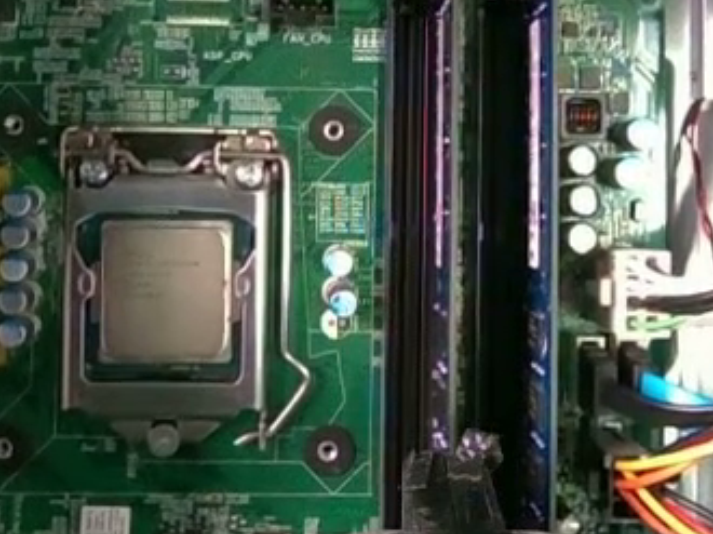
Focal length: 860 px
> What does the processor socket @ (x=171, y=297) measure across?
30 mm.
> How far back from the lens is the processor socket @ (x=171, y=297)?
195 mm.
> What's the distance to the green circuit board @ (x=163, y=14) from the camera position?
204 mm.
